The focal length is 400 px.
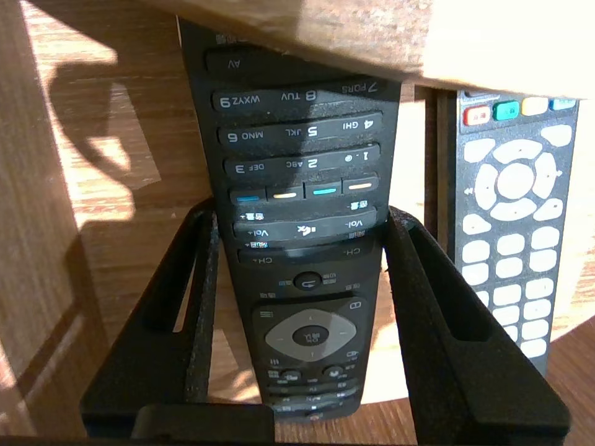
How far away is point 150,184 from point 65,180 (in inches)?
1.19

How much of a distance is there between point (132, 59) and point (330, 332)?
0.385ft

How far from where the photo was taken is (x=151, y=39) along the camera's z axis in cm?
12.9

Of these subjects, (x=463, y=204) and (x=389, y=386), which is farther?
(x=389, y=386)

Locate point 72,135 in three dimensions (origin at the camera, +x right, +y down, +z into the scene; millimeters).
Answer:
(-78, -31, 135)

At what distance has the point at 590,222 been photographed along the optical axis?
18.7 cm

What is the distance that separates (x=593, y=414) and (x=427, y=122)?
0.465 ft

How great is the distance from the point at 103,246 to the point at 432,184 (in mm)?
130

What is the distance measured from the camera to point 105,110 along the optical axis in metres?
0.134

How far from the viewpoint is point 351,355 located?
0.155 metres

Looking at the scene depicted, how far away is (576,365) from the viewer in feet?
0.642

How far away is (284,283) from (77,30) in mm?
107

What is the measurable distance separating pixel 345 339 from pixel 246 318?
0.125 ft

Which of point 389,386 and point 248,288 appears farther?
point 389,386

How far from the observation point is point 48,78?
0.127 meters

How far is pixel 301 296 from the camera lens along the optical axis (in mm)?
141

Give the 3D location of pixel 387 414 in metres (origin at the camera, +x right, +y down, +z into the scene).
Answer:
(0.044, 0.094, 0.199)

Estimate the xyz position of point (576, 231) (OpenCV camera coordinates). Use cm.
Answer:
(12.5, 0.4, 18.8)

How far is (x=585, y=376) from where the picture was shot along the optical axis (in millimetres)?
189

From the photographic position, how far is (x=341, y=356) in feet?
0.508

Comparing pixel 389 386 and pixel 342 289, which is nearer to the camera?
pixel 342 289
